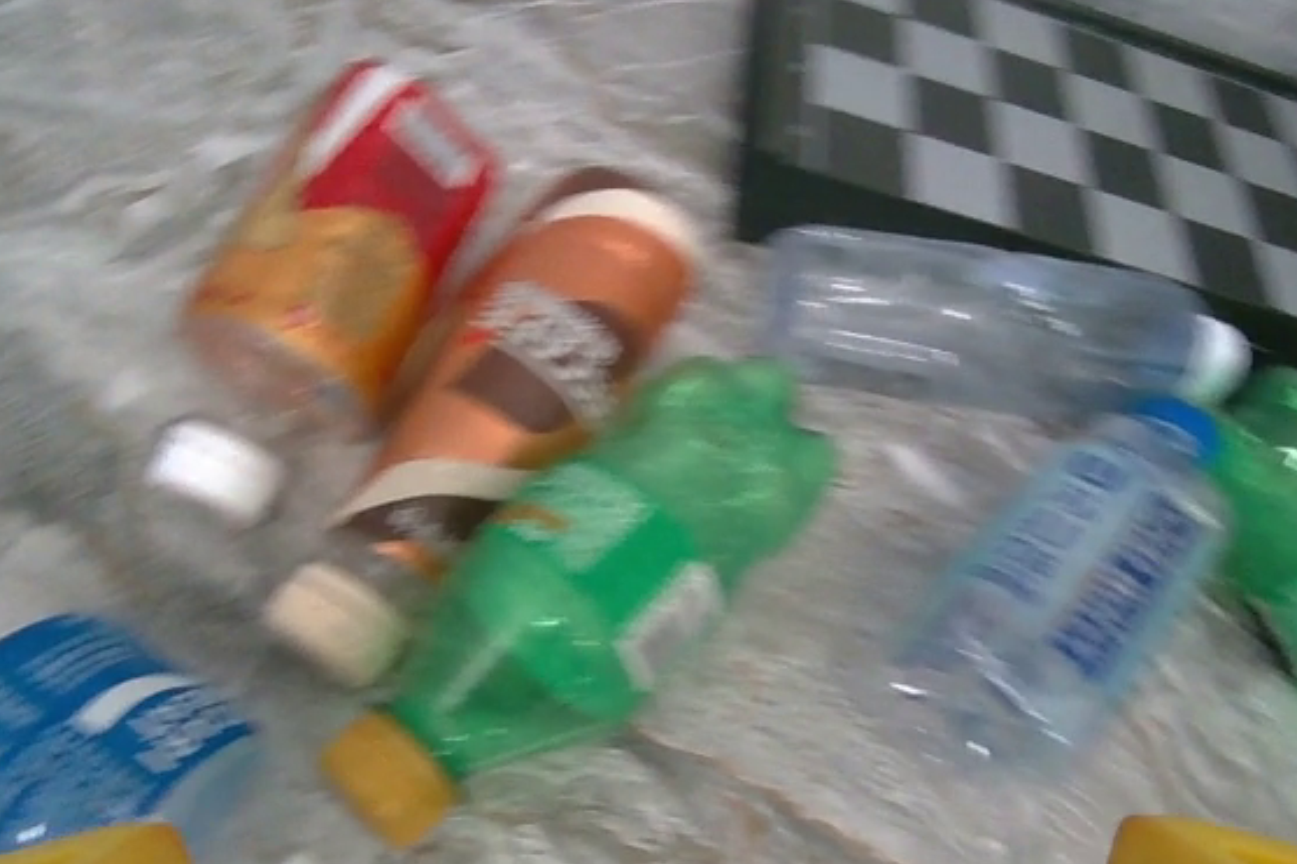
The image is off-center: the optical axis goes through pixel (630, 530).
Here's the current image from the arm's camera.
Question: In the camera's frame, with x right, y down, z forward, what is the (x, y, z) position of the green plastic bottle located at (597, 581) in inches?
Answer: (-0.3, 0.5, 8.2)

